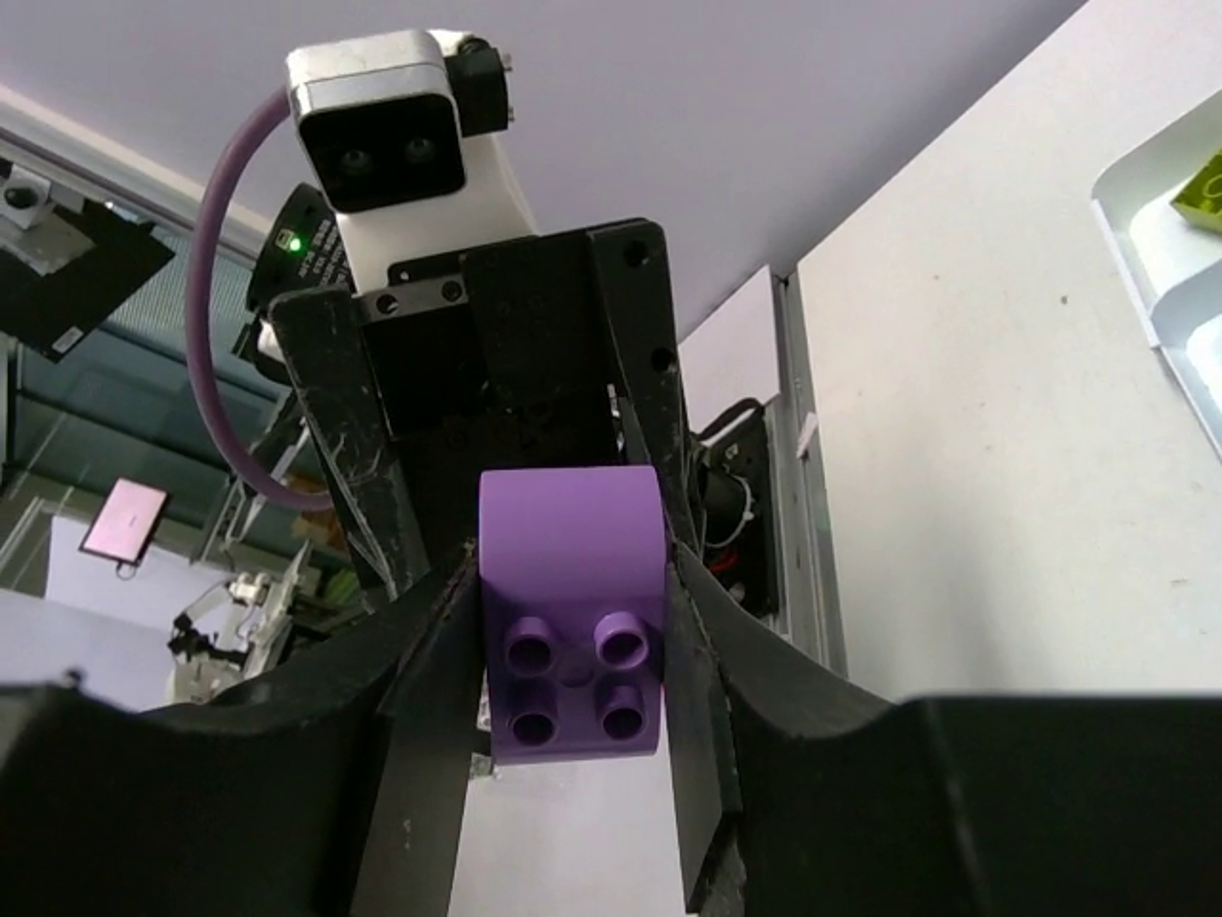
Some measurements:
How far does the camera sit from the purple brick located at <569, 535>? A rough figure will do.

5 in.

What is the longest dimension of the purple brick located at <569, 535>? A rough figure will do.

2 in.

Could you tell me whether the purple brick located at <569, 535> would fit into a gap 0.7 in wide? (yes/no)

No.

